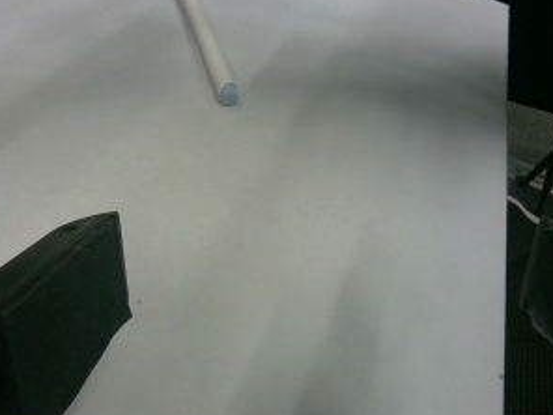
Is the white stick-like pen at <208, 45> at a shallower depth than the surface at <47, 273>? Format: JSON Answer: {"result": false}
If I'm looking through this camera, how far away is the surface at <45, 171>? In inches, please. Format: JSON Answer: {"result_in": 7.8}
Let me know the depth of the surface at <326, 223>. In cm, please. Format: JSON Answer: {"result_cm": 20.0}
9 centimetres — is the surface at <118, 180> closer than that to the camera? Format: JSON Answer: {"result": false}
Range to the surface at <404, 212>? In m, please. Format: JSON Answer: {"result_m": 0.212}
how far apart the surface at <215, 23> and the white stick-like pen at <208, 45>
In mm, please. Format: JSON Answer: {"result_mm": 55}
